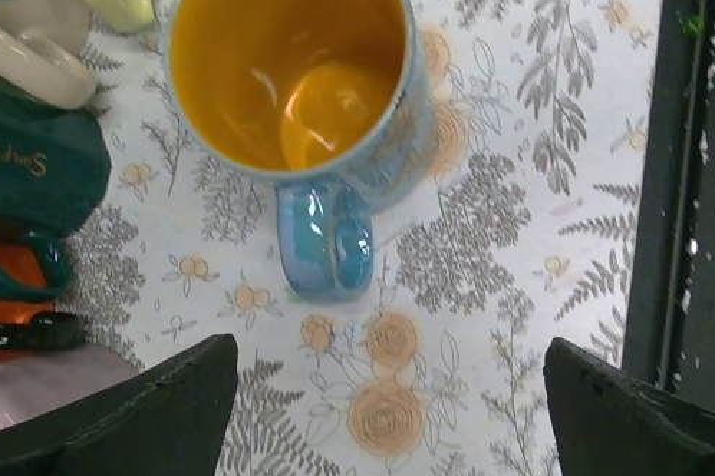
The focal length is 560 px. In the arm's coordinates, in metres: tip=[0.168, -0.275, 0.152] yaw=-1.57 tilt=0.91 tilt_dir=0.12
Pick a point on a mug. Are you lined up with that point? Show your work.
Mug: pixel (297, 69)
Where the gripper would land if it went straight down: (427, 326)
Gap right in the image ≈ -0.062 m
Gap up in the image ≈ 0.124 m
Image right, in the arm's axes = (cos(yaw), sin(yaw)) = (cos(-1.57), sin(-1.57)) = (0.001, -1.000)
Image up, in the arm's axes = (-sin(yaw), cos(yaw)) = (1.000, 0.001)
Move = gap right × image right + gap up × image up = -0.062 × (0.001, -1.000) + 0.124 × (1.000, 0.001) = (0.124, 0.062) m
Target = tip + move = (0.168, -0.275) + (0.124, 0.062) = (0.292, -0.213) m
Length of the move = √(0.124² + 0.062²) = 0.139 m
Lined up (within 0.02 m)? 0.139 ≥ 0.02, so no
